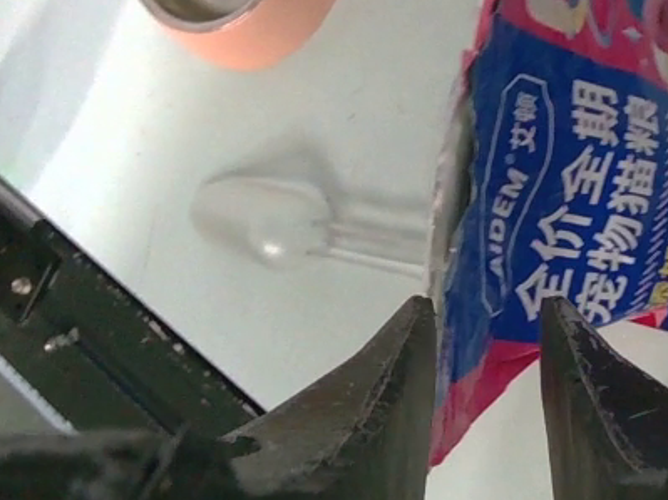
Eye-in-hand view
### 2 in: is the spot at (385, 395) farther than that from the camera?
Yes.

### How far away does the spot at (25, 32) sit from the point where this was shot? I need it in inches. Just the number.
26.4

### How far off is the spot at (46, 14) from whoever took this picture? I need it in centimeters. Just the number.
66.0

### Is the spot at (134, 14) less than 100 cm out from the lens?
Yes.

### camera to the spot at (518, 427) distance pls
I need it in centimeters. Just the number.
47.3

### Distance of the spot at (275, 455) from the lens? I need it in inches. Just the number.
2.9

